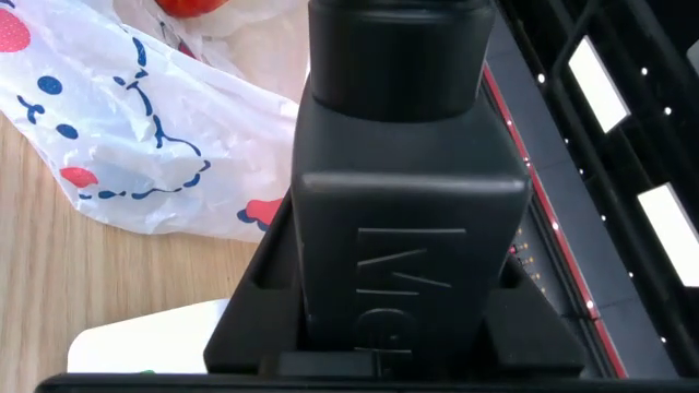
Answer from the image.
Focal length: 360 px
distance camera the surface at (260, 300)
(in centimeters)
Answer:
7.4 cm
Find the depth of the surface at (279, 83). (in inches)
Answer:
12.0 in
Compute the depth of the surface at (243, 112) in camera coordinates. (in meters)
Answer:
0.148 m
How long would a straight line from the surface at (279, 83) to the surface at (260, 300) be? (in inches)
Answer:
10.3 in
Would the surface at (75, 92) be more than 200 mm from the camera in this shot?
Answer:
No
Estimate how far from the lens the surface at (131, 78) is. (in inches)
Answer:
4.6 in
